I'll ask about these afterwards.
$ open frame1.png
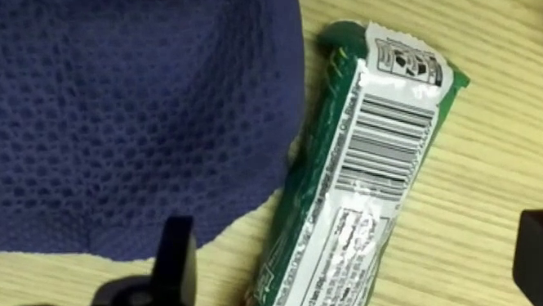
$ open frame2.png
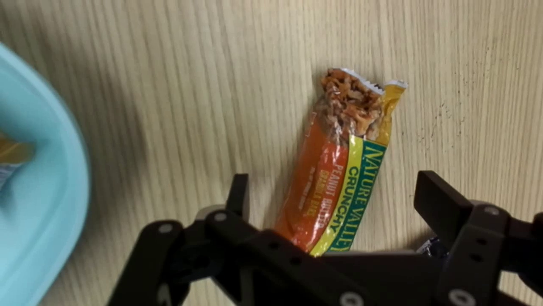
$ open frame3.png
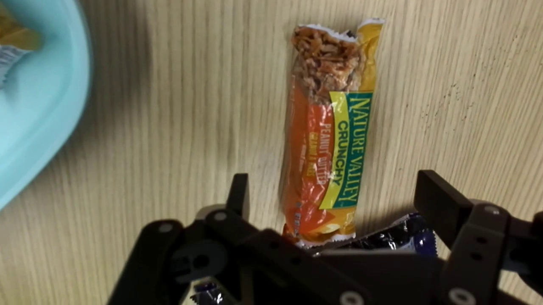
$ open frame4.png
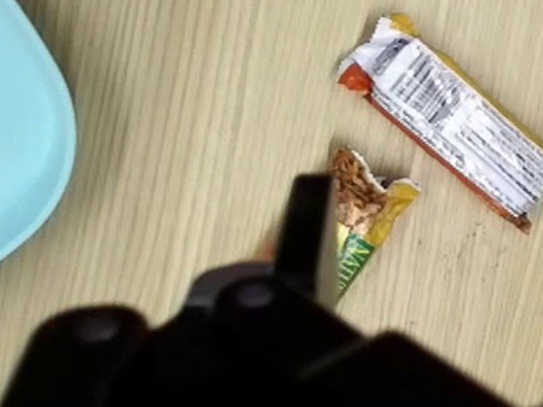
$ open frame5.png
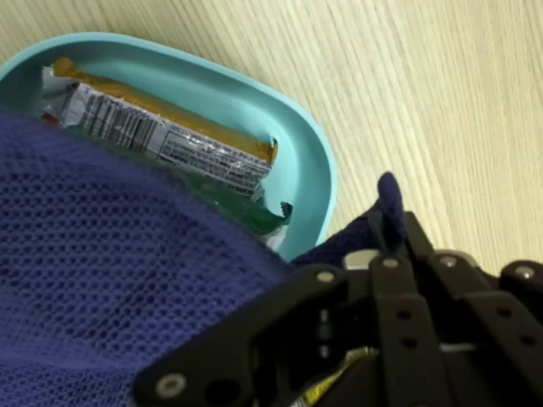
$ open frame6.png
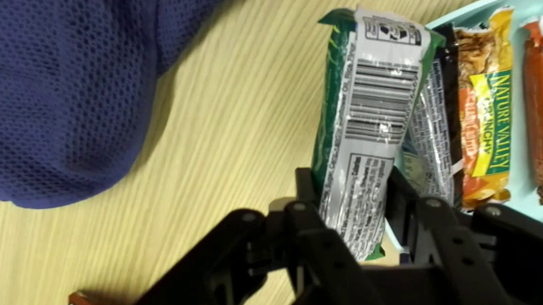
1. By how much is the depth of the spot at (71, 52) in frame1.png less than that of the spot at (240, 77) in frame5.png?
0.044 m
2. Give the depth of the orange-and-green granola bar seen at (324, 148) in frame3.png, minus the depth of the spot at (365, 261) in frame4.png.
-0.261 m
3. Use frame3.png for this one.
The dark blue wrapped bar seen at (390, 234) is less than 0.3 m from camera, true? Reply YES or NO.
YES
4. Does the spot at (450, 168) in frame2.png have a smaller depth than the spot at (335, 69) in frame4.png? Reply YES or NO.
YES
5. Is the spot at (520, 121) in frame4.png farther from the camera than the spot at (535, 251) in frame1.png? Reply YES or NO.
YES
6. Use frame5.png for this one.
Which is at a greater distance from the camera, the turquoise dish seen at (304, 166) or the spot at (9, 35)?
the turquoise dish seen at (304, 166)
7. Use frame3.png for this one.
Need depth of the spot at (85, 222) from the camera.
0.183 m
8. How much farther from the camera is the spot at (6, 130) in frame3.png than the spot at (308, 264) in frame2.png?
0.077 m
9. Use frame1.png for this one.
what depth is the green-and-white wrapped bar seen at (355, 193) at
0.195 m
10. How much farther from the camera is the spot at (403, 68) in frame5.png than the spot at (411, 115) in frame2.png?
0.082 m
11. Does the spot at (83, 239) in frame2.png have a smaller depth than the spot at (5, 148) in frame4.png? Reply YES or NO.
YES
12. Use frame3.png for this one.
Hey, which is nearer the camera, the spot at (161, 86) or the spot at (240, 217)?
the spot at (240, 217)
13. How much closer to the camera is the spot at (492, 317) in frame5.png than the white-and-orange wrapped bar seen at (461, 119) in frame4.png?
0.314 m
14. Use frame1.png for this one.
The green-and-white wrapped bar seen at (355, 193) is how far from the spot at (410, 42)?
0.053 m
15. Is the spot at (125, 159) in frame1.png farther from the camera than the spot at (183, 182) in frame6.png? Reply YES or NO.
NO
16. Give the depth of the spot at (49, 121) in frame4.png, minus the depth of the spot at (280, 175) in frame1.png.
0.220 m
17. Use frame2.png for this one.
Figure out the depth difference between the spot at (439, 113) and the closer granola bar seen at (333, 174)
0.038 m
